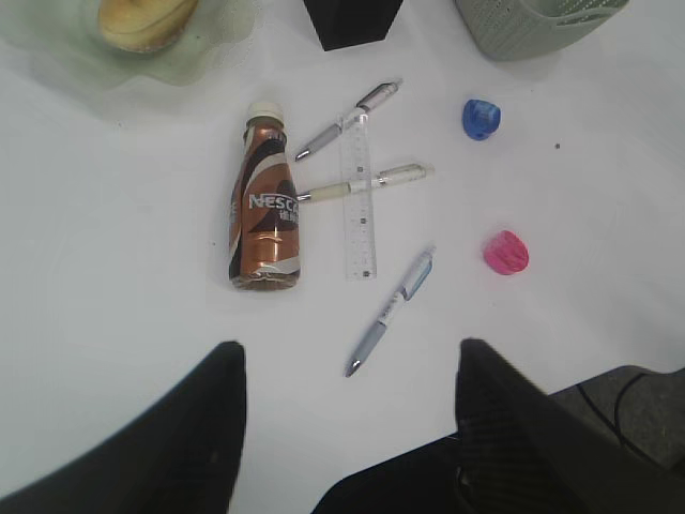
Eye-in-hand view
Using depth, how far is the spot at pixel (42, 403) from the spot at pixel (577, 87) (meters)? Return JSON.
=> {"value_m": 0.610}
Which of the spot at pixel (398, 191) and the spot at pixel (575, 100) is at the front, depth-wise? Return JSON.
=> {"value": "spot at pixel (398, 191)"}
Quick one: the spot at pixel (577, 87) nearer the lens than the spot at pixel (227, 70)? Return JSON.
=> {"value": false}
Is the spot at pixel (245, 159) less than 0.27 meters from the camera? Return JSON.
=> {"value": false}
